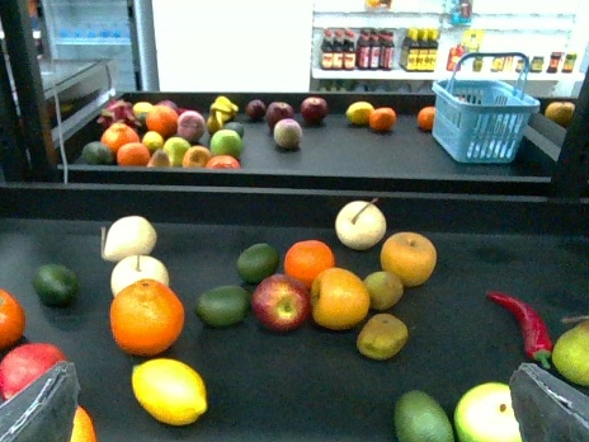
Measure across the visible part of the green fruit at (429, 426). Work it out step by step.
Real size ≈ 5.8 cm
Edge pixels: (396, 435), (449, 422)
Size in the image = √((449 - 396)² + (435 - 422)²) = 55 px
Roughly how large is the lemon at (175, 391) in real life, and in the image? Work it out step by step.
Real size ≈ 8.5 cm
Edge pixels: (133, 391), (205, 391)
Size in the image = 205 - 133 = 72 px
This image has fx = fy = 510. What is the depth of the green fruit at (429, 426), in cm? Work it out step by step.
Distance from the camera = focal length · real size / size in the image = 510 · 5.8 / 55 = 53.8 cm
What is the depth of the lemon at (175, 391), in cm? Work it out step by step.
Distance from the camera = focal length · real size / size in the image = 510 · 8.5 / 72 = 60.2 cm
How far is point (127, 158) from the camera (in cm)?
121.9
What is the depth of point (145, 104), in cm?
157.0
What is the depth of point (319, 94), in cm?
164.1
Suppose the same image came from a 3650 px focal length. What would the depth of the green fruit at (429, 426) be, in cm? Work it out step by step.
Distance from the camera = focal length · real size / size in the image = 3650 · 5.8 / 55 = 384.9 cm
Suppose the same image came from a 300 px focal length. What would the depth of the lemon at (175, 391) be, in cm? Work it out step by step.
Distance from the camera = focal length · real size / size in the image = 300 · 8.5 / 72 = 35.4 cm
